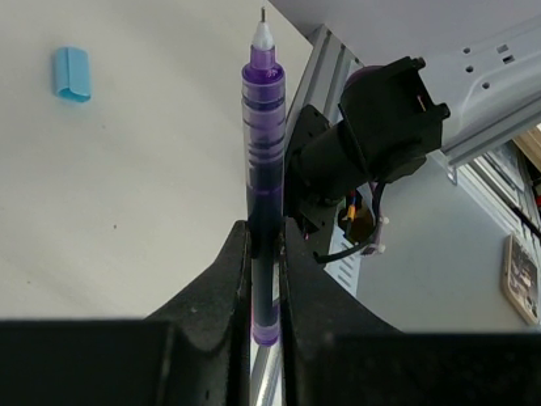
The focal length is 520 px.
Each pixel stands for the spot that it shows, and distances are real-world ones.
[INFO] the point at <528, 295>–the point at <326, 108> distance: 41.8 cm
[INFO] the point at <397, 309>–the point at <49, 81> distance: 38.3 cm
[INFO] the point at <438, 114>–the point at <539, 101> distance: 41.0 cm
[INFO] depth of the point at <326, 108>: 61.4 cm
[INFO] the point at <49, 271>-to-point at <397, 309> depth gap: 22.6 cm
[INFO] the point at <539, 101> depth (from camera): 71.4 cm
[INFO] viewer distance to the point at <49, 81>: 35.6 cm
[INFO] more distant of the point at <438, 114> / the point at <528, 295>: the point at <528, 295>
